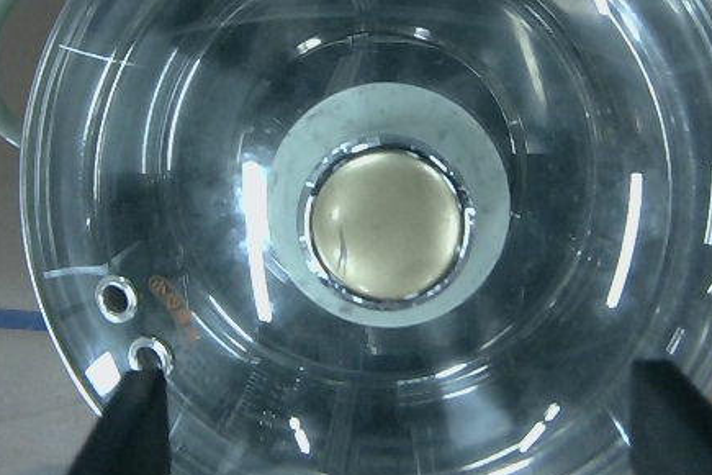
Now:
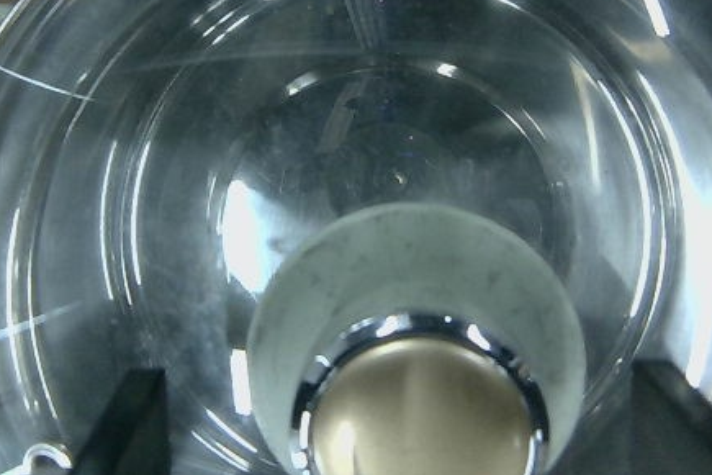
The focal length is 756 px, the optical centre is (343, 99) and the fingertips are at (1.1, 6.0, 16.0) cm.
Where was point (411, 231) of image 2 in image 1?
[384, 100]
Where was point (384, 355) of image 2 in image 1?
[362, 165]
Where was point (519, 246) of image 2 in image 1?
[461, 112]
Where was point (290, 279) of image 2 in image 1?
[297, 137]
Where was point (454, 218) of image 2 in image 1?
[415, 91]
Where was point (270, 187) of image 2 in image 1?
[281, 128]
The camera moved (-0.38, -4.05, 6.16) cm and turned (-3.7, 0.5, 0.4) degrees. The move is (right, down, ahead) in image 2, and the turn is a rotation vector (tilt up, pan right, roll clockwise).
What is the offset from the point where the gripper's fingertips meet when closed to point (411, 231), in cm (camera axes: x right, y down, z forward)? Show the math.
Same point in image 1: (384, 100)
Lens distortion: small
Corrected for the turn = (384, 100) rotated by (3.7, -0.5, -0.4) degrees = (377, 51)
Disparity in y = 51 - 231 = -180 px
Pixels from centre = 51 - 99 = -48 px
Depth = (focal length · move down - pixels from centre · move ahead) / disparity = (756 · (-4.05) - (-48) · 6.16) / (-180) = (-3061.8 - (-295.68)) / (-180) = -2766.12 / (-180) = 15.4 cm
Right of the camera = (x - centre x) · depth / focal length = (411 - 343) · 15.4 / 756 = 1.4 cm
Down from the camera = (y - centre y) · depth / focal length = (231 - 99) · 15.4 / 756 = 2.7 cm
Offset = (right, down, depth) - fingertips = (1.4, 2.7, 15.4) - (1.1, 6.0, 16.0) = (0.3, -3.3, -0.6) cm
Between the fingers? no
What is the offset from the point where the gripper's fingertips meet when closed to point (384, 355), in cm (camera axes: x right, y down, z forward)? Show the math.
Same point in image 1: (362, 165)
Lens distortion: small
Corrected for the turn = (362, 165) rotated by (3.7, -0.5, -0.4) degrees = (356, 116)
Disparity in y = 116 - 355 = -239 px
Pixels from centre = 116 - 99 = 17 px
Depth = (focal length · move down - pixels from centre · move ahead) / disparity = (756 · (-4.05) - 17 · 6.16) / (-239) = (-3061.8 - 104.72) / (-239) = -3166.52 / (-239) = 13.2 cm
Right of the camera = (x - centre x) · depth / focal length = (384 - 343) · 13.2 / 756 = 0.7 cm
Down from the camera = (y - centre y) · depth / focal length = (355 - 99) · 13.2 / 756 = 4.5 cm
Offset = (right, down, depth) - fingertips = (0.7, 4.5, 13.2) - (1.1, 6.0, 16.0) = (-0.4, -1.5, -2.8) cm
Between the fingers? maybe
